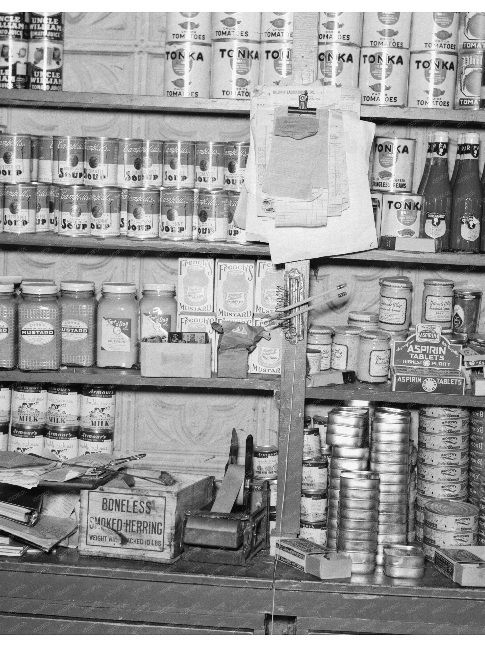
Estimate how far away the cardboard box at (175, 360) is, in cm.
252.7
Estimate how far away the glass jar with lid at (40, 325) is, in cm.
255.1
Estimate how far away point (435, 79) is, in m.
2.480
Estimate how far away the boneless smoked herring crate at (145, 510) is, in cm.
238.1
